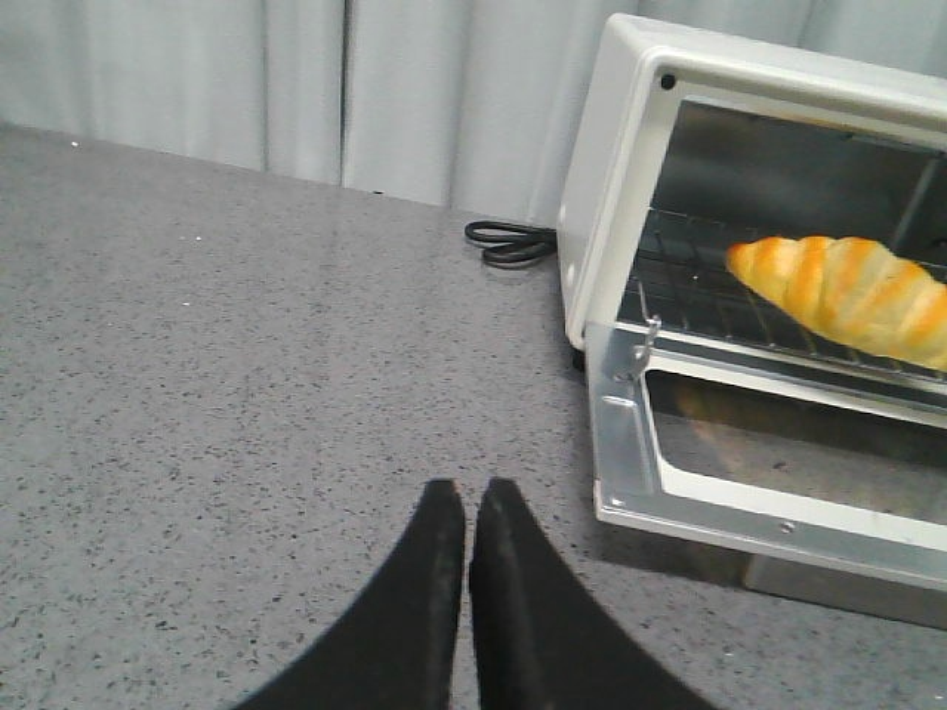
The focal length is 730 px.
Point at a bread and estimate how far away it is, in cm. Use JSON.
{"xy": [866, 299], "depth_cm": 38.8}
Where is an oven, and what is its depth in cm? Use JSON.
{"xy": [750, 435], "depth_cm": 44.1}
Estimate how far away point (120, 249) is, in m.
0.51
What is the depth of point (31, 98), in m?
0.67
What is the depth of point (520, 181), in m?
0.69
